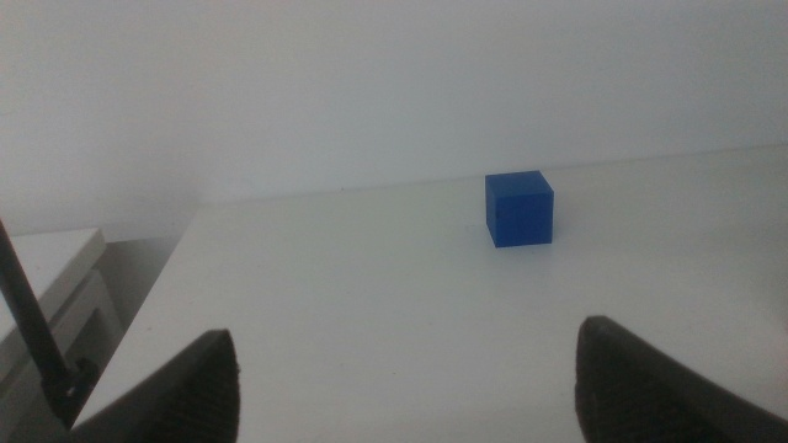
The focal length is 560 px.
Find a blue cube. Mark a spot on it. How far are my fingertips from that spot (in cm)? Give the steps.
Where the fingertips would meet: at (417, 358), depth ≈ 11.9 cm
Blue cube: at (517, 208), depth ≈ 47.8 cm
Forward = object depth - fingertip depth = 47.8 - 11.9 = 35.9 cm
Right of the fingertips ≈ 9.7 cm
Down from the fingertips ≈ -4.2 cm
Total distance = √(forward² + right² + down²) = √(35.9² + 9.7² + (-4.2)²) = 37.4 cm
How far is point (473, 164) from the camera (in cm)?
63.4
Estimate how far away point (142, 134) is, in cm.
60.0
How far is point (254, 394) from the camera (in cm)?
36.0
